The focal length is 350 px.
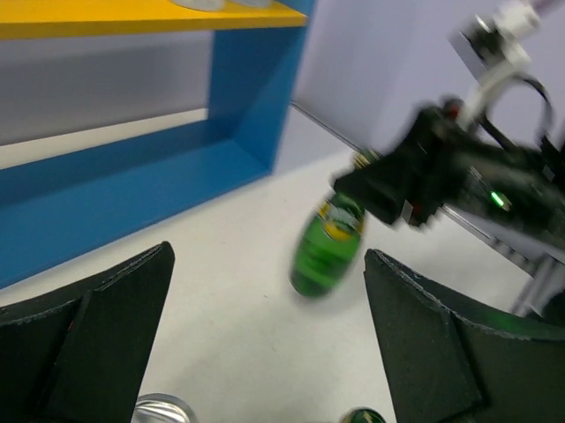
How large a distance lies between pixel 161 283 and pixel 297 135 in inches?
26.84

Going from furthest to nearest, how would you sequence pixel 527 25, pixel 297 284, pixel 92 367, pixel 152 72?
pixel 152 72 > pixel 297 284 > pixel 527 25 > pixel 92 367

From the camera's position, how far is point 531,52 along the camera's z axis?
0.564 metres

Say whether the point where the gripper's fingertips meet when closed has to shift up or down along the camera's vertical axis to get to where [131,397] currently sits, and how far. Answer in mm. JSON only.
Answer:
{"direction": "down", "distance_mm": 42}

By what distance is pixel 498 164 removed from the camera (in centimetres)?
24.3

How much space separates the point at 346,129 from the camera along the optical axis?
0.881 metres

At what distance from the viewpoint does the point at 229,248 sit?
0.503 metres

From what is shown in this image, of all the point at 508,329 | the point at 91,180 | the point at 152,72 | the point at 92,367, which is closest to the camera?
the point at 508,329

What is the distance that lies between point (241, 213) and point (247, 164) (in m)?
0.125

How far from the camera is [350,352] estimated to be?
426 mm

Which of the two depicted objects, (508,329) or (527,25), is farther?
(527,25)

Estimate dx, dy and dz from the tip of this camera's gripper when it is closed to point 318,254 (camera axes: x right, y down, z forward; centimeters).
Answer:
(4.5, 2.5, 21.9)

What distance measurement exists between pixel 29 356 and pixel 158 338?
1.149 ft

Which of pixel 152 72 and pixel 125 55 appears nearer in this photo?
pixel 125 55

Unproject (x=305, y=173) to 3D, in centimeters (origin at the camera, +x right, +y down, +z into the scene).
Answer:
(4.9, -8.0, 68.3)

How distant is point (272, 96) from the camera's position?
1.878 ft

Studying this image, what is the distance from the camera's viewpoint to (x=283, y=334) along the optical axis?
42.4 cm

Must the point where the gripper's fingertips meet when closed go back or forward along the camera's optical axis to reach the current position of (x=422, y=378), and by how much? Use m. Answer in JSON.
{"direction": "back", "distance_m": 0.062}

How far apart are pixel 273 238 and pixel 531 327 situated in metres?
0.474

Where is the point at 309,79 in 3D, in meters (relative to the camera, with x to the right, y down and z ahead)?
(0.074, -0.354, 0.908)

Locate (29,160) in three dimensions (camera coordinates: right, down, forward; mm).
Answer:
(-394, -83, 535)

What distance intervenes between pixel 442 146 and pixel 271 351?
0.293 metres

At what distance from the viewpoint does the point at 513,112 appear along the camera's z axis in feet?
2.003

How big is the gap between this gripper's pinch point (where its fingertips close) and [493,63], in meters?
0.212

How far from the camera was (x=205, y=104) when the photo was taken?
2.532ft

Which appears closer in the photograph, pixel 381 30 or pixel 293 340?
pixel 293 340

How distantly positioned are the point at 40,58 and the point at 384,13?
0.635 meters
